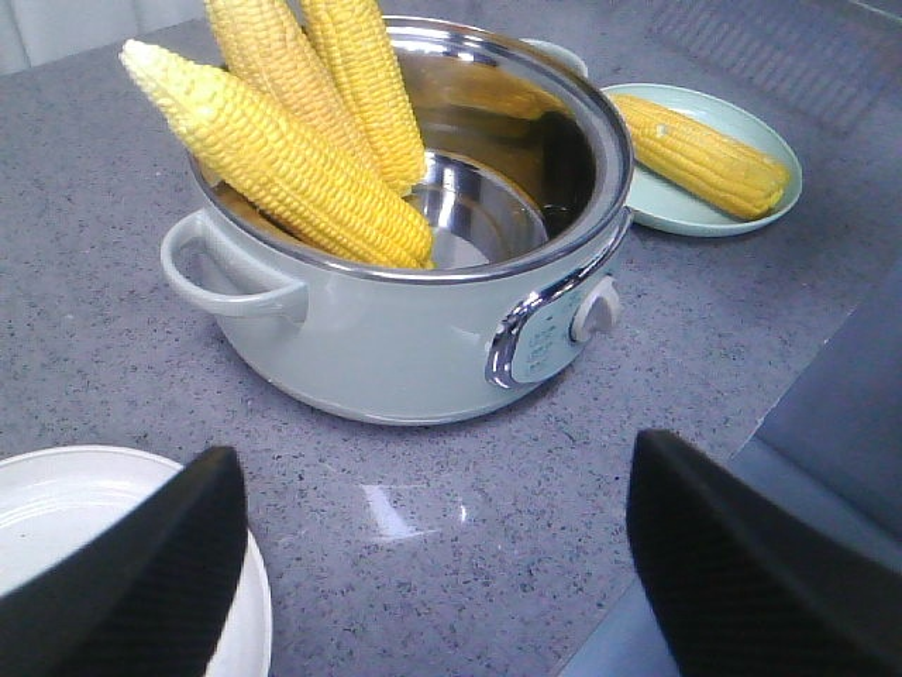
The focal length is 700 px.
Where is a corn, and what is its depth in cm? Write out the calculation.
Position in the image: (274, 158)
Opposite edges: (247, 197), (301, 121)
Span in the image = √((301 - 247)² + (197 - 121)²) = 93 px
True span ≈ 4.4 cm
Depth = focal length × true span / span in the image = 700 × 4.4 / 93 = 33.1 cm
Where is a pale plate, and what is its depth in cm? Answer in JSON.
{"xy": [64, 494], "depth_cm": 35.1}
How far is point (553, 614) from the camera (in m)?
0.348
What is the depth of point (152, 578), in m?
0.083
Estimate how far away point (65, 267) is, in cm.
47.3
